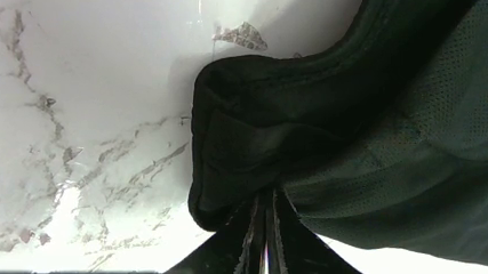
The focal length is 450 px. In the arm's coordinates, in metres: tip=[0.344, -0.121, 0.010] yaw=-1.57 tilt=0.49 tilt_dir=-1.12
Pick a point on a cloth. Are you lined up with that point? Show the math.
Cloth: at (453, 133)
Going straight down, the gripper lands at: (262, 197)
Offset right in the picture ≈ 0.065 m
Offset up in the picture ≈ 0.014 m
Picture right, in the arm's axes = (cos(yaw), sin(yaw)) = (cos(-1.57), sin(-1.57)) = (0.001, -1.000)
Picture up, in the arm's axes = (-sin(yaw), cos(yaw)) = (1.000, 0.001)
Move = offset right × picture right + offset up × picture up = 0.065 × (0.001, -1.000) + 0.014 × (1.000, 0.001) = (0.014, -0.065) m
Target = tip + move = (0.344, -0.121) + (0.014, -0.065) = (0.358, -0.186) m
Length of the move = √(0.014² + (-0.065)²) = 0.066 m
Lined up (within 0.02 m)? 0.066 ≥ 0.02, so no
